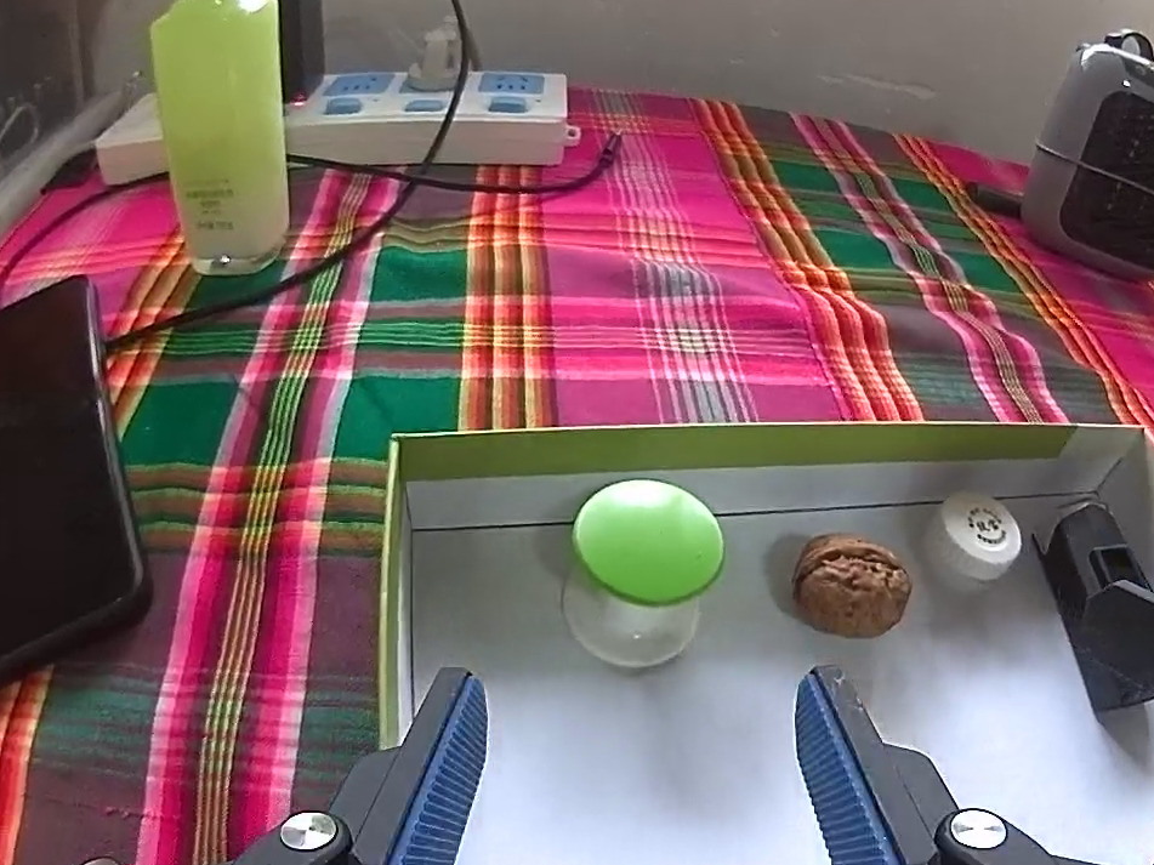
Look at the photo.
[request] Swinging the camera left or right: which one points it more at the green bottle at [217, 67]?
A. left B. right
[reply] A. left
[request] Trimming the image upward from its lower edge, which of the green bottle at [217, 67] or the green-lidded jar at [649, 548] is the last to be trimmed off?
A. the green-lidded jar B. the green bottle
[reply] B. the green bottle
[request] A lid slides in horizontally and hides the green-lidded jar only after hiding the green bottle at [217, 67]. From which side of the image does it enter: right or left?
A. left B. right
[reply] A. left
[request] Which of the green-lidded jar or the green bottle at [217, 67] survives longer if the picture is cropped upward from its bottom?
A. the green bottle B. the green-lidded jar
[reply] A. the green bottle
